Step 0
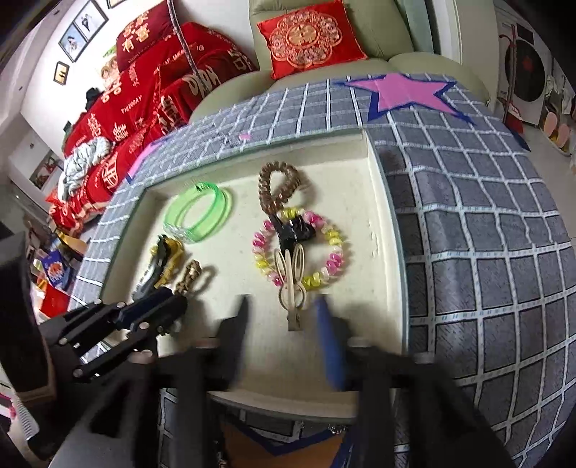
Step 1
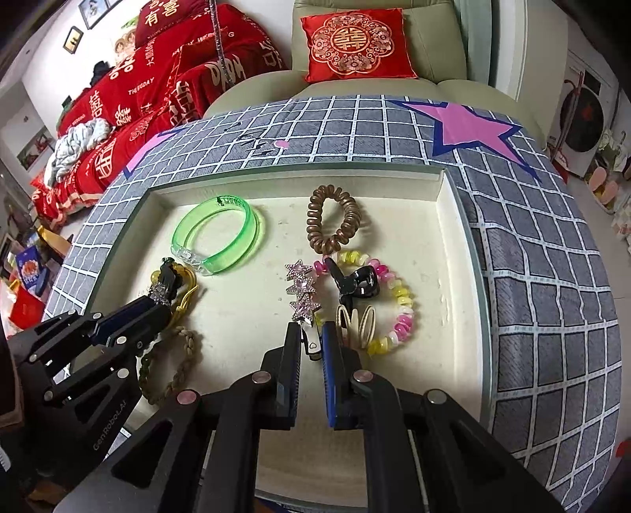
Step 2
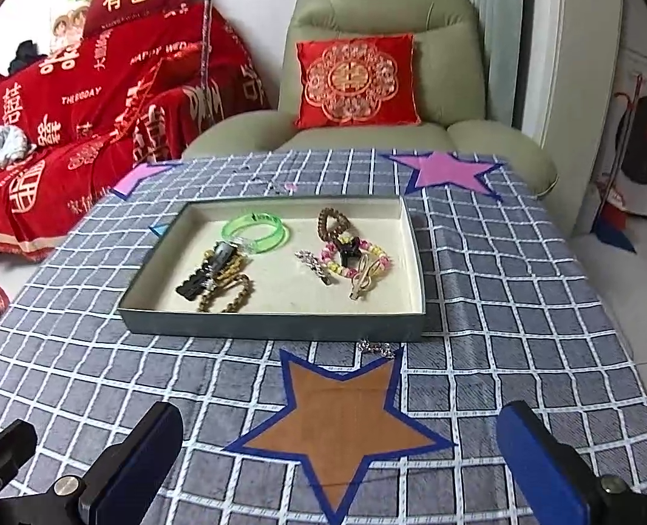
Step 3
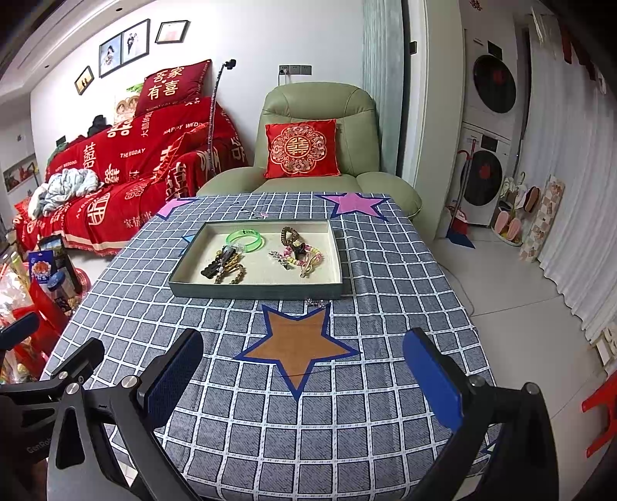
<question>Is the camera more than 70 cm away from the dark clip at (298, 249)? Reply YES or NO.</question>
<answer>NO</answer>
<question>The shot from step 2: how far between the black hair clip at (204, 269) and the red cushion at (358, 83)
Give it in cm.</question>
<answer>~97.2 cm</answer>
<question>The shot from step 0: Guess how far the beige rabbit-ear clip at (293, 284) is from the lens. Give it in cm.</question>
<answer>~14.5 cm</answer>
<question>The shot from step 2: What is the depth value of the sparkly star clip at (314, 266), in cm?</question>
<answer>~40.2 cm</answer>
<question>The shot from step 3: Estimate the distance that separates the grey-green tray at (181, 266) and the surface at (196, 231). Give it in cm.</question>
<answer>~17.9 cm</answer>
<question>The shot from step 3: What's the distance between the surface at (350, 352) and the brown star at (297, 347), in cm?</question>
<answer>~7.2 cm</answer>
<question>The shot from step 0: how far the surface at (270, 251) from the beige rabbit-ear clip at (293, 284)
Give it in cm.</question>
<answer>~4.0 cm</answer>
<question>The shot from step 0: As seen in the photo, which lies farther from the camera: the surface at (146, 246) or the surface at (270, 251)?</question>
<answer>The surface at (146, 246)</answer>
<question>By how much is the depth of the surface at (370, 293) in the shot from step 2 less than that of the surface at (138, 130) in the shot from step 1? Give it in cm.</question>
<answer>45.9 cm</answer>
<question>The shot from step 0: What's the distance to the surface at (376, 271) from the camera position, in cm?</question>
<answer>~13.9 cm</answer>
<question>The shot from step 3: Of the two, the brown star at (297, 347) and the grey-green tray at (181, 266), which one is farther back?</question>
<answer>The grey-green tray</answer>
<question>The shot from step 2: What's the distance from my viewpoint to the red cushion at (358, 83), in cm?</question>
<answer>~112.8 cm</answer>
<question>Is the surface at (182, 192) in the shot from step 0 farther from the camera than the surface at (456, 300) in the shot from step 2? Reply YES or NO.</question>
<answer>NO</answer>
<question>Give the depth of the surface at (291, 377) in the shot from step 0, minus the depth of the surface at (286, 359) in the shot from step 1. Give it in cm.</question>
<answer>3.5 cm</answer>
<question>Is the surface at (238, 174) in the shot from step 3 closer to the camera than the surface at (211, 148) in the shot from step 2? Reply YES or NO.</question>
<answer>NO</answer>
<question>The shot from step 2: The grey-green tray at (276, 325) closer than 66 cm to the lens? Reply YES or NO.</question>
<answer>YES</answer>
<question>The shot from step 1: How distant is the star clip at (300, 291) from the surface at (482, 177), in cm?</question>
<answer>~21.5 cm</answer>
